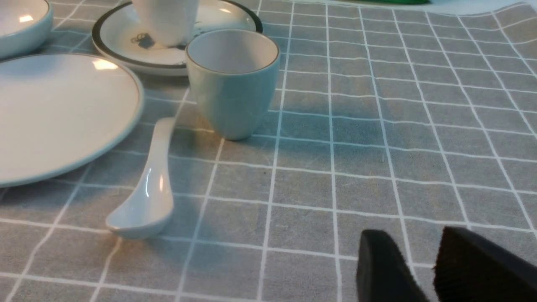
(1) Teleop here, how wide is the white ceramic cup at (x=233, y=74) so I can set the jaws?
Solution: 6.8 cm
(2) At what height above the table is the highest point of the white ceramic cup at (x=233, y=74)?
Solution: 7.6 cm
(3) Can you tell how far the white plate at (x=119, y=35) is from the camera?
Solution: 44.3 cm
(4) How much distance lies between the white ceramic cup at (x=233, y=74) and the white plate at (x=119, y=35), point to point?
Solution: 24.0 cm
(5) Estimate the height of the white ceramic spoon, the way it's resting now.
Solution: 1.7 cm
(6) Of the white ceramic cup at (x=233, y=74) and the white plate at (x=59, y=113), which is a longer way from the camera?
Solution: the white plate
